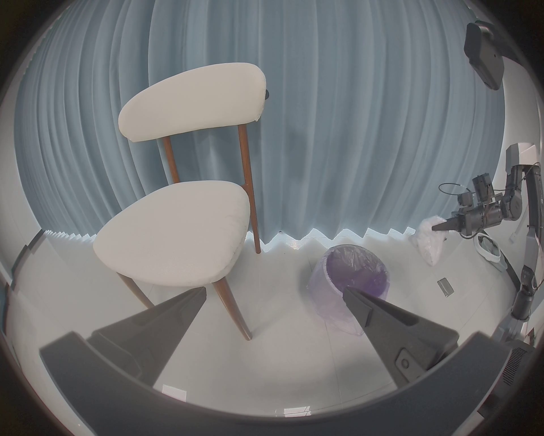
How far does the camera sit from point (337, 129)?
0.552 metres

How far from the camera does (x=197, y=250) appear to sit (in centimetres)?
25.3

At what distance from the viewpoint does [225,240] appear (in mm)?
285

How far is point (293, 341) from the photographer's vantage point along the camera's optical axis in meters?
0.457

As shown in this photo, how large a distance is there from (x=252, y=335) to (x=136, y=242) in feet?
1.712

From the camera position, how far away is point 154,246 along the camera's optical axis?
0.245 m

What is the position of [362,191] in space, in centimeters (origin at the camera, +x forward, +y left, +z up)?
(75.0, -51.8, 15.1)

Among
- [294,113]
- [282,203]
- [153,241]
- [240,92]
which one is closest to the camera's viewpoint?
[153,241]

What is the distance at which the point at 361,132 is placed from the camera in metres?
0.489

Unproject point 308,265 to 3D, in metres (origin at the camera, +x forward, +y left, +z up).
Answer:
(0.767, -0.203, -0.259)

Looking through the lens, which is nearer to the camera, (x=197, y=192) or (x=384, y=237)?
(x=197, y=192)

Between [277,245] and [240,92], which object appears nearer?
[240,92]

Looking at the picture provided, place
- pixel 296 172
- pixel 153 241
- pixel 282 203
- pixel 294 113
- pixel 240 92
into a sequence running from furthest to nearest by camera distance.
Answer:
pixel 282 203, pixel 296 172, pixel 294 113, pixel 240 92, pixel 153 241

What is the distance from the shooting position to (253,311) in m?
0.565

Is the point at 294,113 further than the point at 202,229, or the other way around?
the point at 294,113

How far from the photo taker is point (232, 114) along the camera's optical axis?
360mm

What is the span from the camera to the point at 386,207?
788 millimetres

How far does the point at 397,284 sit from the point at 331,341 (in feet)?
1.572

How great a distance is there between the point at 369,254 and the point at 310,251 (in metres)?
0.398

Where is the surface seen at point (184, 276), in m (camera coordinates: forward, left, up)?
(0.211, 0.143, -0.097)

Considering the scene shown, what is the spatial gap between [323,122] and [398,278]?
0.881 metres

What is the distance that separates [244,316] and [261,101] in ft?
2.473

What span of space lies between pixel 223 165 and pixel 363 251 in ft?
2.213
